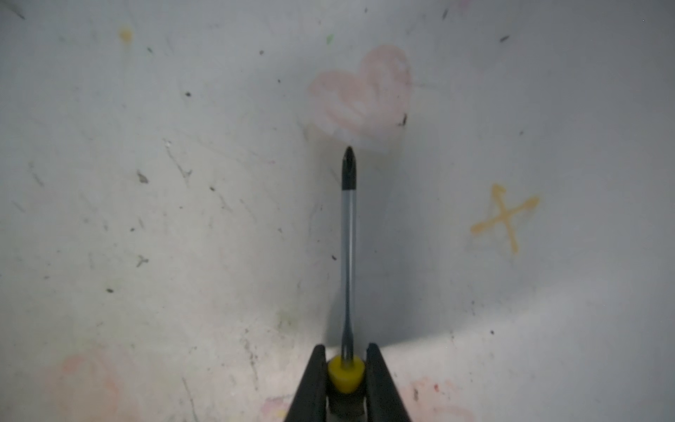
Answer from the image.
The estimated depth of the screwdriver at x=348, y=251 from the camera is 9.3 cm.
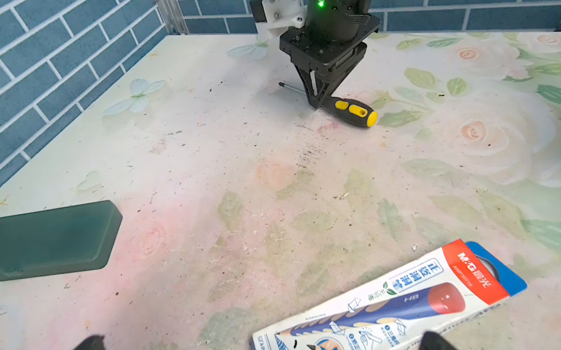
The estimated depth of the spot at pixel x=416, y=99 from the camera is 39.5 cm.
